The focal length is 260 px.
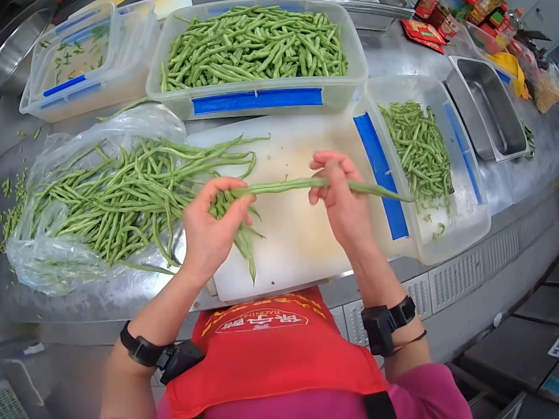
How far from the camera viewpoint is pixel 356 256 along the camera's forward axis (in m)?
0.314

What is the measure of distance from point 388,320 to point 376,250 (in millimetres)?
100

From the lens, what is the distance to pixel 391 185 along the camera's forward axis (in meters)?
0.428

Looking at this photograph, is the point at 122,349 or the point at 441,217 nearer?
the point at 122,349

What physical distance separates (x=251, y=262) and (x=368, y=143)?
0.306 metres

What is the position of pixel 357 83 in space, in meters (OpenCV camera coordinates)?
(0.144, -0.224, 0.403)

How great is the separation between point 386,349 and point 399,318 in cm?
4.8

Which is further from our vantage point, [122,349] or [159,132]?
[159,132]

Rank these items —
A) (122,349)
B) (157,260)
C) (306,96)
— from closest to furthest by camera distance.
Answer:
(122,349)
(306,96)
(157,260)

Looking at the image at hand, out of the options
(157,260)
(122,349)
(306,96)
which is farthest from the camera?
(157,260)

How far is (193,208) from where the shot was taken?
0.872ft

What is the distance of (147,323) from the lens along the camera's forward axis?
0.259m

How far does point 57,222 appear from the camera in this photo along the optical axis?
0.431m

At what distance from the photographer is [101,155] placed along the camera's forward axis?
1.624 ft

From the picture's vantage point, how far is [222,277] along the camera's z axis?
474 millimetres

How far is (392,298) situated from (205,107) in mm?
439

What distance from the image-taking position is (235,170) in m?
0.488

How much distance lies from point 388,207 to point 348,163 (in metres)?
0.167

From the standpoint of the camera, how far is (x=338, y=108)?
49.1 centimetres

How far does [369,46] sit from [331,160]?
567 millimetres

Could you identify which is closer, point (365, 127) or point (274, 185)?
point (274, 185)

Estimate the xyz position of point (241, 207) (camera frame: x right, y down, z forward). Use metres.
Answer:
(-0.043, -0.003, 0.282)

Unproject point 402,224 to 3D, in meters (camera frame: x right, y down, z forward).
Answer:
(0.216, 0.026, 0.410)
